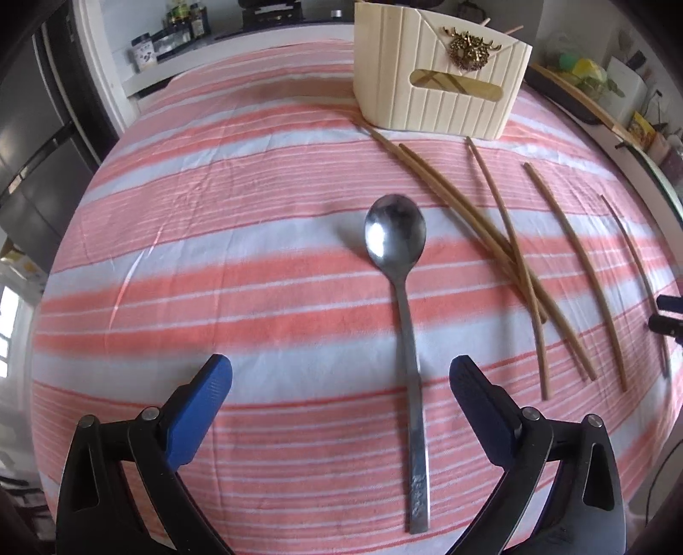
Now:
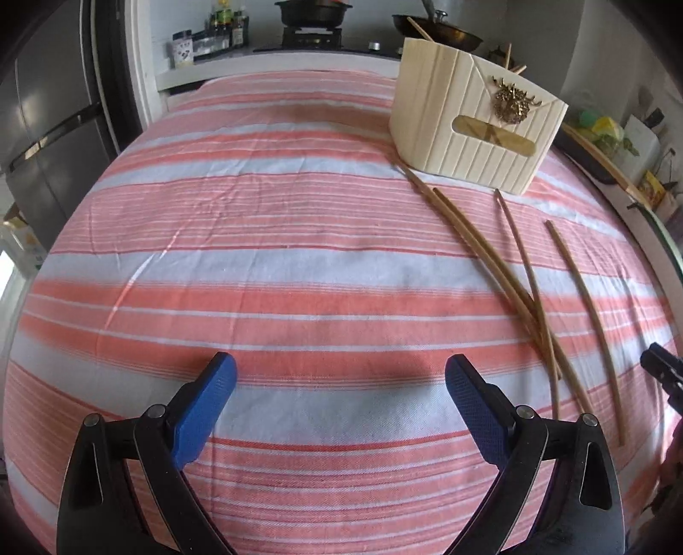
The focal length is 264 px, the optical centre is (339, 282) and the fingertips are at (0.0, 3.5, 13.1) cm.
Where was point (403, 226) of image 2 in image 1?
[369, 185]
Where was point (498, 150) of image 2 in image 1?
[463, 98]
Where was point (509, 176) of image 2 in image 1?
[480, 123]
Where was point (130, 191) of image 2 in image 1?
[115, 199]
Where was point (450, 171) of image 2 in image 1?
[417, 125]
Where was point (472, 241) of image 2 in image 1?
[441, 191]
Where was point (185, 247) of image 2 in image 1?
[169, 240]
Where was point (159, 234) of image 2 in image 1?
[145, 233]
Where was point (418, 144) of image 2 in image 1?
[380, 103]
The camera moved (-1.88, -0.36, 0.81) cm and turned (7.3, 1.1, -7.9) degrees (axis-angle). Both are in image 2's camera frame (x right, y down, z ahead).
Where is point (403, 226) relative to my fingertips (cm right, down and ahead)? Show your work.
In image 1: (369, 185)
Lens distortion: small
Without the rotation = (369, 185) rotated by (-7.3, -1.1, 7.9) degrees = (373, 226)
Shift in x = 373 − 403 = -30 px
Pixels from centre = 373 − 339 = 34 px
Depth = (focal length × move right − pixels from centre × move ahead) ÷ shift = (264 × (-1.88) − 34 × 0.81) ÷ (-30) = (-496.32 − 27.54) ÷ (-30) = -523.86 ÷ (-30) = 17.5 cm
Right of the camera ≈ 4.4 cm
Down from the camera ≈ -3.8 cm
From the fingertips = (right, down, depth) − fingertips = (4.4, -3.8, 17.5) − (0.0, 3.5, 13.1) = (4.4, -7.3, 4.4) cm
Between the fingers? no
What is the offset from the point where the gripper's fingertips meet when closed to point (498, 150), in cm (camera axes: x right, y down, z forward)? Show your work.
In image 1: (463, 98)
Lens distortion: significant, but it mostly cancels in the depth
Without the rotation = (463, 98) rotated by (-7.3, -1.1, 7.9) degrees = (468, 162)
Shift in x = 468 − 498 = -30 px
Pixels from centre = 468 − 339 = 129 px
Depth = (focal length × move right − pixels from centre × move ahead) ÷ shift = (264 × (-1.88) − 129 × 0.81) ÷ (-30) = (-496.32 − 104.49) ÷ (-30) = -600.81 ÷ (-30) = 20.0 cm
Right of the camera ≈ 15.6 cm
Down from the camera ≈ -12.9 cm
From the fingertips = (right, down, depth) − fingertips = (15.6, -12.9, 20.0) − (0.0, 3.5, 13.1) = (15.6, -16.4, 6.9) cm
Between the fingers? no
